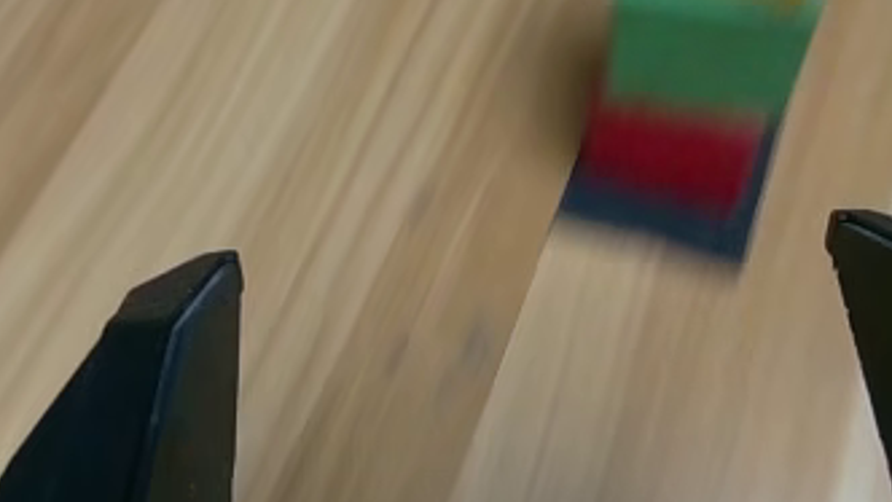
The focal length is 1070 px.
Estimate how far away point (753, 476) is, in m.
0.23
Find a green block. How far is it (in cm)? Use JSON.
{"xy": [705, 33], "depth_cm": 22.4}
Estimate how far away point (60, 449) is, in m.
0.09
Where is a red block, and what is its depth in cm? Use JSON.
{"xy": [686, 159], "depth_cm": 26.2}
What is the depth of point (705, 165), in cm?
26.1
